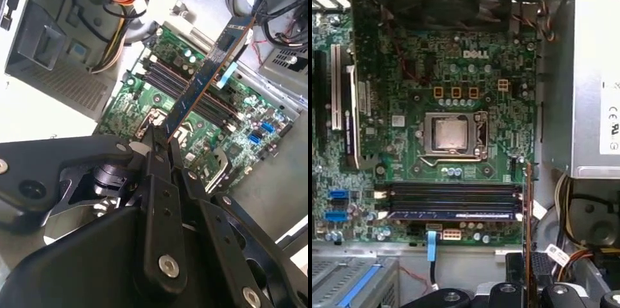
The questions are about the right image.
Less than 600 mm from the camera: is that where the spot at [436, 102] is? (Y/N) Y
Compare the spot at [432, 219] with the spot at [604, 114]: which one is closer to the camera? the spot at [604, 114]
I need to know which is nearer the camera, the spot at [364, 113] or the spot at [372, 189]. the spot at [364, 113]
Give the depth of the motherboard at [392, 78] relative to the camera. approximately 376 mm
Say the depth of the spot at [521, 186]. approximately 355 mm
